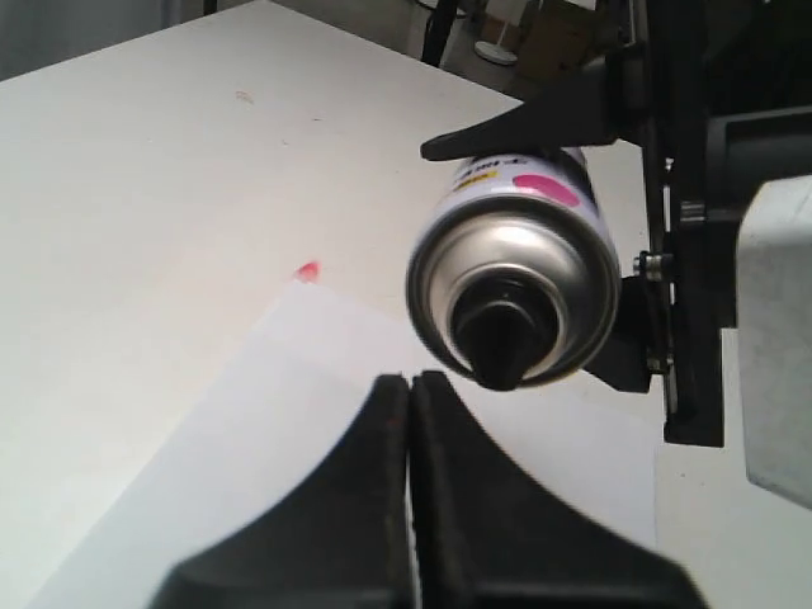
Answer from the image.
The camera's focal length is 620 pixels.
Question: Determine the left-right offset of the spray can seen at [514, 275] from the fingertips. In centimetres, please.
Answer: 2.6 centimetres right to line up with the spray can seen at [514, 275].

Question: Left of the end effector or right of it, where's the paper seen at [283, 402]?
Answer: Pretty sure it's left.

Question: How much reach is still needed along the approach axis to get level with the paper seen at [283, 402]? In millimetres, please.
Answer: I'd say 172 millimetres.

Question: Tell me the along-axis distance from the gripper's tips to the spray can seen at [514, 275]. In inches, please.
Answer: Something like 1.7 inches.

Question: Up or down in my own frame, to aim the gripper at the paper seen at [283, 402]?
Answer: To aim directly at the paper seen at [283, 402], the end effector must shift, in its own frame, down.

